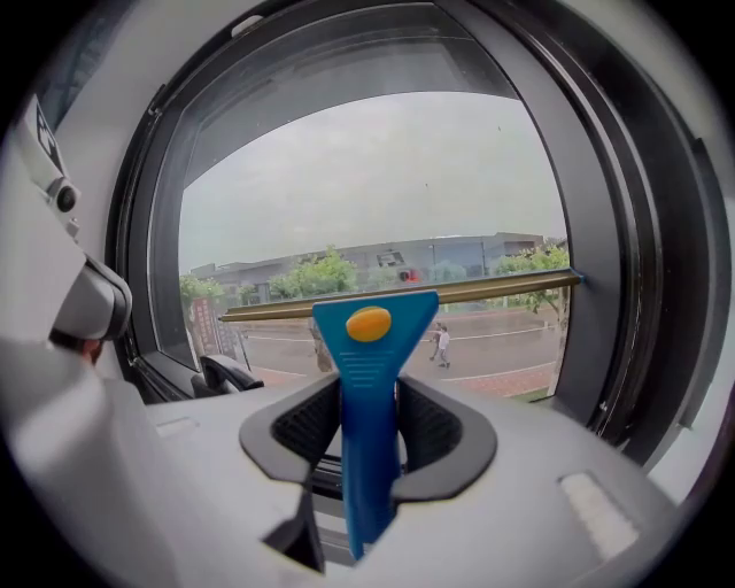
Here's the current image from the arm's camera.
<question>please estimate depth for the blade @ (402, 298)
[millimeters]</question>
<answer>100 millimeters</answer>
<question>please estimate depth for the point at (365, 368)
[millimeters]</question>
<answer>93 millimeters</answer>
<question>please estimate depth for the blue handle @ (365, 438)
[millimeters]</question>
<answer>75 millimeters</answer>
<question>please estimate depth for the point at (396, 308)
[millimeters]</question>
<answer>99 millimeters</answer>
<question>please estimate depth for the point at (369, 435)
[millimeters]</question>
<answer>76 millimeters</answer>
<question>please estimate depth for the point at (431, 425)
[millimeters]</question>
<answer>62 millimeters</answer>
